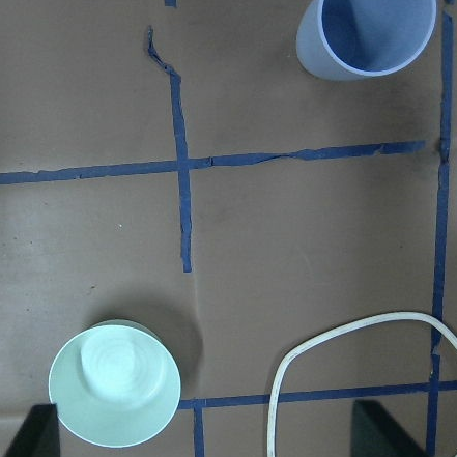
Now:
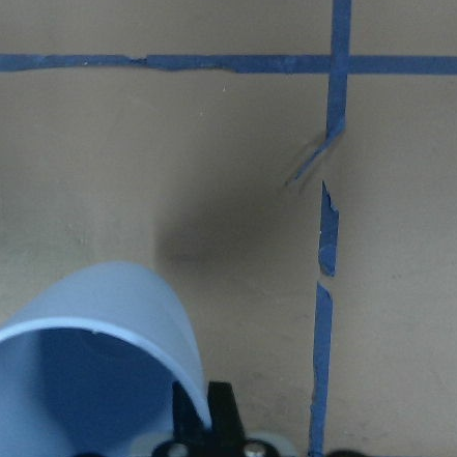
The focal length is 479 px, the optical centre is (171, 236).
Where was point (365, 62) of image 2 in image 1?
out of view
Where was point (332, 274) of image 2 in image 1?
[452, 1]
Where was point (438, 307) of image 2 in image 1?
out of view
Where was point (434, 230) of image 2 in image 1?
out of view
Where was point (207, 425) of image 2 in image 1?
on the gripper
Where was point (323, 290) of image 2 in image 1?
[447, 14]
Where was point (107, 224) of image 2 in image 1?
out of view
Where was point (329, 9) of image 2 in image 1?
out of view
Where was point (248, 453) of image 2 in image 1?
on the gripper
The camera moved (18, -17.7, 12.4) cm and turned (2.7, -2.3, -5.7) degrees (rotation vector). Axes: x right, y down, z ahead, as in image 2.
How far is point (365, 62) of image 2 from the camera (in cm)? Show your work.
Match in image 1: out of view, so can't triangulate
Estimated depth ≈ 26.0 cm
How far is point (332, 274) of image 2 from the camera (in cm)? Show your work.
Match in image 1: (452, 1)
Lens distortion: small
With the camera's turn undone = (452, 1) rotated by (-2.7, 2.3, 5.7) degrees = (494, 53)
Parallax in y = 53 − 274 = -221 px
Pixels from centre = 53 − 236 = -183 px
Depth = (focal length × move down − pixels from centre × move ahead) / parallax = (479 × (-17.7) − (-183) × 12.4) / (-221) = (-8478.3 − (-2269.2)) / (-221) = -6209.1 / (-221) = 28.1 cm
